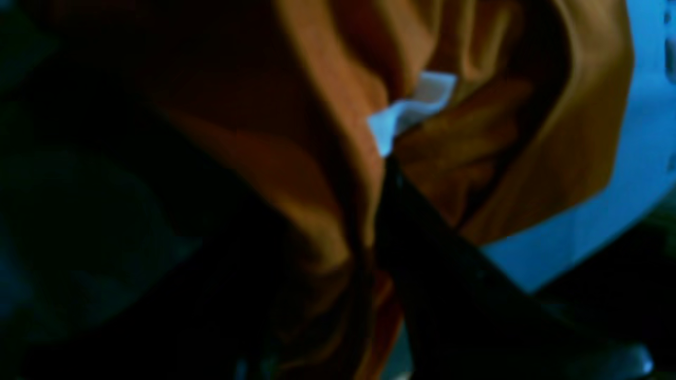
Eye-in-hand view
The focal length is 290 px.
Question: Tell me the distance from the camera to pixel (146, 100).
Answer: About 8.3 centimetres.

Question: distance camera pixel (97, 235)
Answer: Maybe 8.7 centimetres.

Question: What distance separates pixel (95, 258) from the camera?
Answer: Its depth is about 8.8 centimetres.

